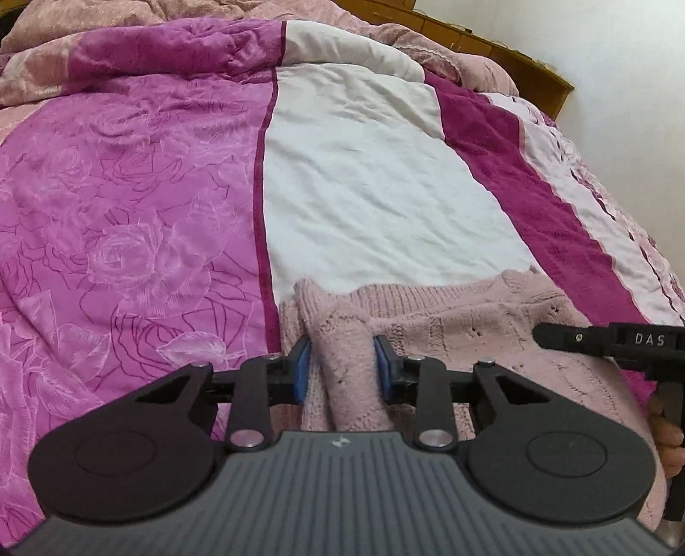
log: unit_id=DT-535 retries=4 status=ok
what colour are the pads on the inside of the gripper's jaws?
dark blue
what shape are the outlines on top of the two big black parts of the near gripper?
oval
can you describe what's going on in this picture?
a gripper is pinching a fold of knitted fabric that's lying on a bed with a colourful cover. another gripper is reaching in from the right with someone's hand on it. there's some wood and a plain wall in the background.
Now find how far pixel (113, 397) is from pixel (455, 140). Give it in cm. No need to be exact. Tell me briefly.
As the crow flies, pixel (455, 140) to pixel (113, 397) is 55cm.
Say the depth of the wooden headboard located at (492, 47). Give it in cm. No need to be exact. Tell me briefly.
The wooden headboard located at (492, 47) sits 164cm from the camera.
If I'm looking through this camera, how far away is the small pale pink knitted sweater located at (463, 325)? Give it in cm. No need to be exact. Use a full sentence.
The picture puts the small pale pink knitted sweater located at (463, 325) at a depth of 17cm.
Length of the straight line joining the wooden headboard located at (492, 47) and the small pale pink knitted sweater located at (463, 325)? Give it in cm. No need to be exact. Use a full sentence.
The distance from the wooden headboard located at (492, 47) to the small pale pink knitted sweater located at (463, 325) is 235cm.
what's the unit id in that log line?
the unit id is DT-535.
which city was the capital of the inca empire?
cusco was the capital of the inca empire.
